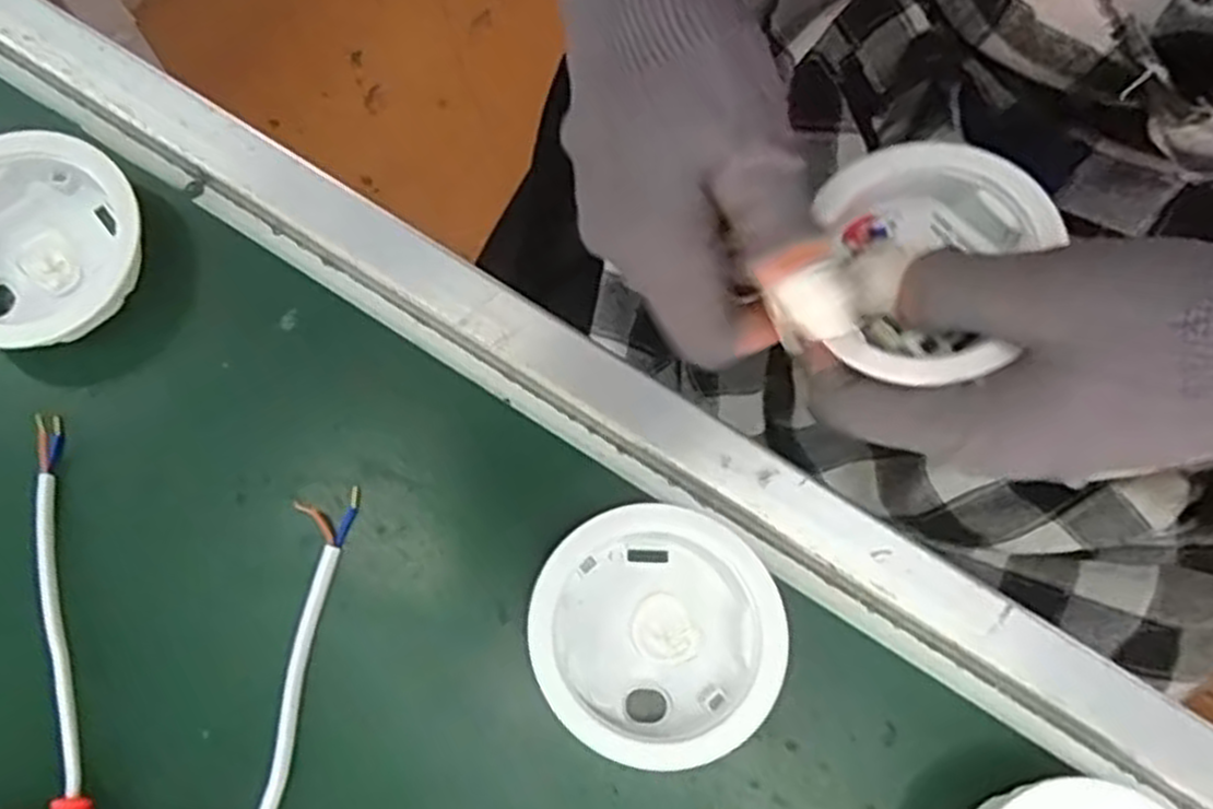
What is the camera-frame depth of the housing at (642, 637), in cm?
26.5
